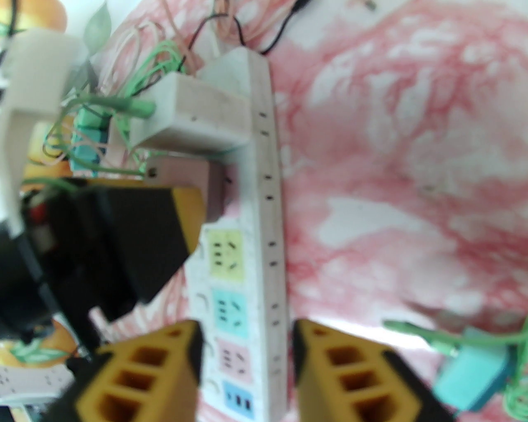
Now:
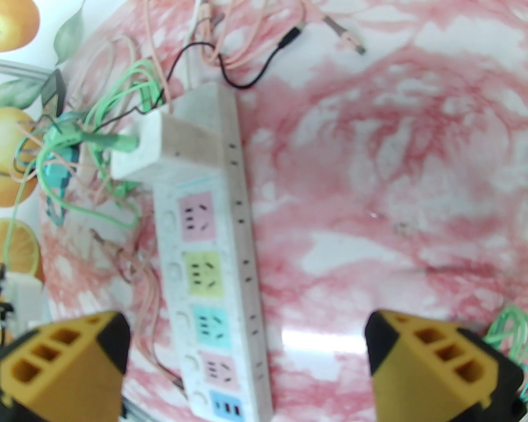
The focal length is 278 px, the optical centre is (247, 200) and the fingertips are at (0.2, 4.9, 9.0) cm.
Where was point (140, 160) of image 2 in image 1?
[155, 125]
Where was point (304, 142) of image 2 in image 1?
[319, 101]
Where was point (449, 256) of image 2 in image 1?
[482, 227]
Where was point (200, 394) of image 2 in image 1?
[213, 382]
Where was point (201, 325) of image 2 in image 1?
[219, 310]
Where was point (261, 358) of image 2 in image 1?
[280, 352]
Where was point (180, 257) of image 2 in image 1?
[203, 234]
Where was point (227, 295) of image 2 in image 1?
[247, 279]
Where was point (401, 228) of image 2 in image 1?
[427, 192]
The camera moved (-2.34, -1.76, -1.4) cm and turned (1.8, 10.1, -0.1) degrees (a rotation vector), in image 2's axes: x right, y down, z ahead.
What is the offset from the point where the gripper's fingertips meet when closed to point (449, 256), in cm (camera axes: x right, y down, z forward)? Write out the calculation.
Match in image 1: (482, 227)
Lens distortion: too large to triangulate
Depth by eye: about 13.2 cm
Right of the camera: about 12.5 cm
Down from the camera: about 3.5 cm
Offset = (right, down, depth) - fingertips = (12.5, 3.5, 13.2) - (0.2, 4.9, 9.0) = (12.3, -1.4, 4.2) cm
Between the fingers? no
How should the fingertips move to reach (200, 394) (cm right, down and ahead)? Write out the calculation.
Match in image 1: (213, 382)
Lens distortion: too large to triangulate
Depth by eye: about 19.7 cm
Right of the camera: about -4.3 cm
Down from the camera: about 17.4 cm
Offset = (right, down, depth) - fingertips = (-4.3, 17.4, 19.7) - (0.2, 4.9, 9.0) = (-4.5, 12.5, 10.7) cm
Between the fingers? no
